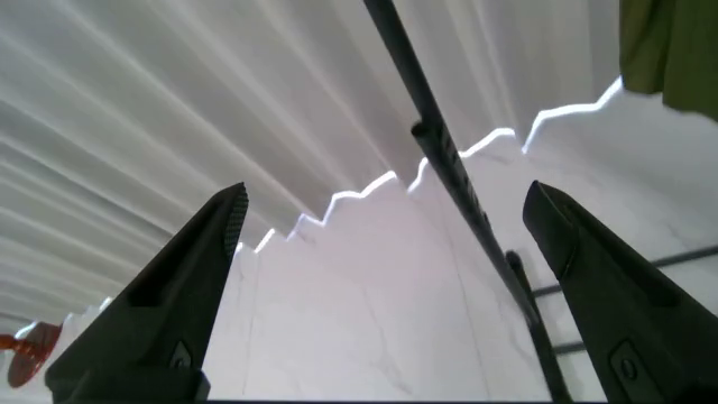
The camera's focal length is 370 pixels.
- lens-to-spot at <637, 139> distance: 101.4cm
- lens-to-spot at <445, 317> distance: 102.6cm
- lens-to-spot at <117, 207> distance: 130.5cm
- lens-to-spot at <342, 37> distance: 96.1cm
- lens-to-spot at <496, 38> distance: 97.1cm
